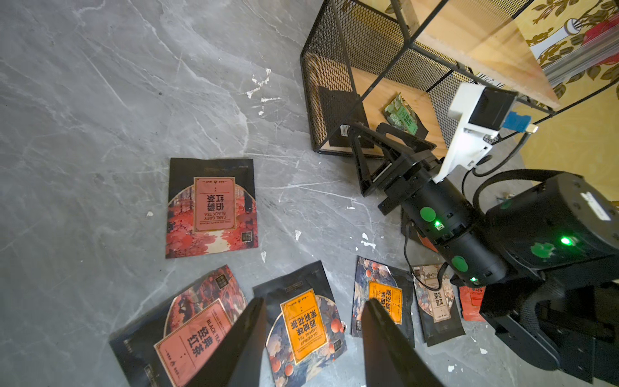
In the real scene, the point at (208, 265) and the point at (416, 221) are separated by 201 millimetres, point to point.
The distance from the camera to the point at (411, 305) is 281 millimetres.
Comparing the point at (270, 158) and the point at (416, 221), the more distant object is the point at (270, 158).
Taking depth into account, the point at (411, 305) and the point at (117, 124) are 377 millimetres apart.
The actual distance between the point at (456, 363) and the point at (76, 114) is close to 496 millimetres.
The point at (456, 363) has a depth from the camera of 286 millimetres.
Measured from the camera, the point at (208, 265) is 196 millimetres away.
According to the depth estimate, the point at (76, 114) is 187 millimetres from the camera.
